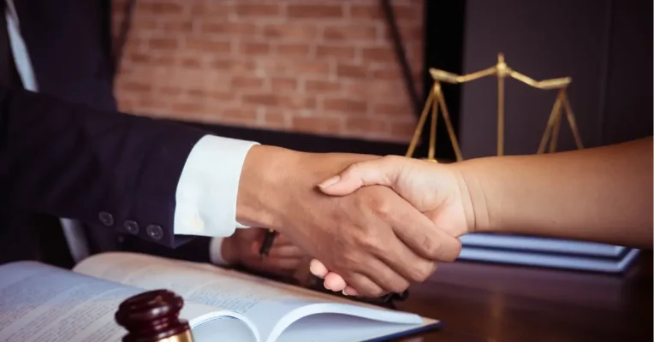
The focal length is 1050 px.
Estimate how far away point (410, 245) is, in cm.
81.4
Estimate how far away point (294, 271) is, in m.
0.877
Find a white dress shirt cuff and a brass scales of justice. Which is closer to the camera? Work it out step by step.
White dress shirt cuff: at (211, 187), depth ≈ 79.5 cm
Brass scales of justice: at (502, 75), depth ≈ 111.9 cm
Compare the depths: 79.5 < 111.9
Closer to the camera: white dress shirt cuff
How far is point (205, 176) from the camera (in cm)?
78.9
